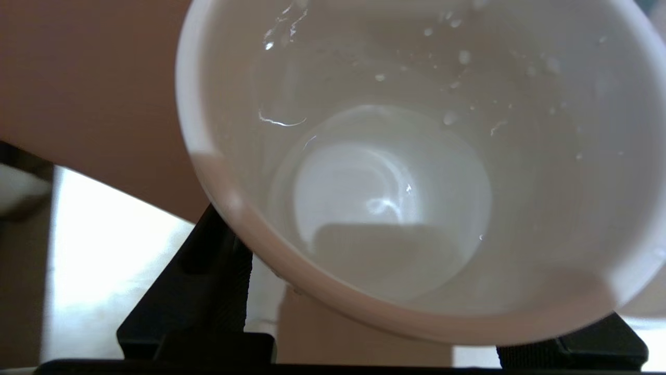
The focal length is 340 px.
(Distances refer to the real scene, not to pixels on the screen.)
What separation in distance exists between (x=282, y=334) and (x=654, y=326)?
0.237m

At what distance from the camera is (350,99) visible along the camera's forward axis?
0.421ft

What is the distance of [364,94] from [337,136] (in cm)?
1.9

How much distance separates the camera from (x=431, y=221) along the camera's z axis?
0.129m

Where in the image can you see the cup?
(395,171)

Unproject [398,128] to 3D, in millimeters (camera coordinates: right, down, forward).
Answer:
(26, -25, 131)

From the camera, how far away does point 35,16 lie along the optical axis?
25.6 centimetres

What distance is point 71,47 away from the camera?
0.281 metres

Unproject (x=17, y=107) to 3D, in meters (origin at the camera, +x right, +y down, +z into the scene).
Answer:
(-0.285, -0.078, 0.306)

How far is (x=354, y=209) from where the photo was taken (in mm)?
138

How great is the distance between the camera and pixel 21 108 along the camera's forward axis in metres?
0.308

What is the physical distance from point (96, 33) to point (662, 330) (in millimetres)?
448

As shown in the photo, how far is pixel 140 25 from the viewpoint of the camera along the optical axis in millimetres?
286

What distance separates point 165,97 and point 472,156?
33.0 centimetres

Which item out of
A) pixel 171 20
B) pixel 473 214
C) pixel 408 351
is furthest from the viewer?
pixel 171 20

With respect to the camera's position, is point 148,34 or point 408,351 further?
point 148,34

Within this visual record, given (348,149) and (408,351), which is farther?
(408,351)

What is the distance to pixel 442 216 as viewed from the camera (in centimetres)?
12.7
